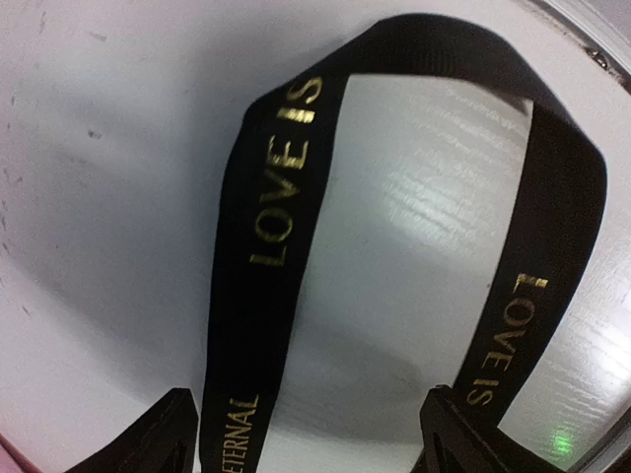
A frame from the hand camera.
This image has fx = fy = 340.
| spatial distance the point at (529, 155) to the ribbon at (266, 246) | 7.4cm. |
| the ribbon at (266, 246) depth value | 8.9cm. |
